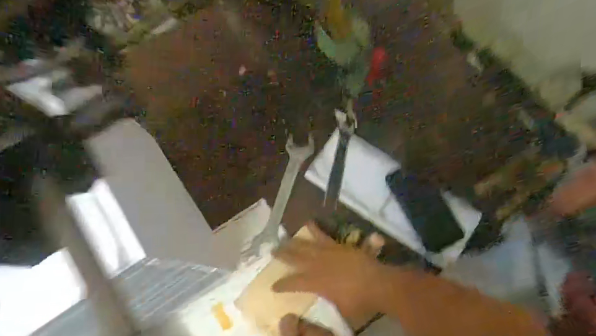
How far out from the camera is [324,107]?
2.355 feet

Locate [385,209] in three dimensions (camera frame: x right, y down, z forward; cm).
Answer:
(15.8, 7.5, 69.6)

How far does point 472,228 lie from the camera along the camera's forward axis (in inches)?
24.97

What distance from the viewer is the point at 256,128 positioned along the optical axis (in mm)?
719

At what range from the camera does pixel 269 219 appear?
694mm

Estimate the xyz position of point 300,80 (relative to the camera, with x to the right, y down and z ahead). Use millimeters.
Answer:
(5, -162, 716)

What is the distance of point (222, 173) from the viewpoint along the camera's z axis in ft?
2.323

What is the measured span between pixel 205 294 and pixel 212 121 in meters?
0.308

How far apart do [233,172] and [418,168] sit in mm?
331

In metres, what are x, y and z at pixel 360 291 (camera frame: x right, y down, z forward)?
(0.110, 0.214, 0.669)

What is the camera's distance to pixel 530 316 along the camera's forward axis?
510mm

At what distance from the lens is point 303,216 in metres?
0.696

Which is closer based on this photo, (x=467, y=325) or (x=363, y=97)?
(x=467, y=325)

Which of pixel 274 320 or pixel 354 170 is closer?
pixel 274 320

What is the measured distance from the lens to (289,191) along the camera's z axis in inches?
27.68

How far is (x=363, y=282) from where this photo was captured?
0.671 meters

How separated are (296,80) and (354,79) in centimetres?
10.8

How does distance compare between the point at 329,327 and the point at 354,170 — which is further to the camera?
the point at 354,170

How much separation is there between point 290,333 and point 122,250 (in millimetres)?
404

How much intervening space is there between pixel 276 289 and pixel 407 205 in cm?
27.2

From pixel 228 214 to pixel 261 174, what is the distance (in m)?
0.093
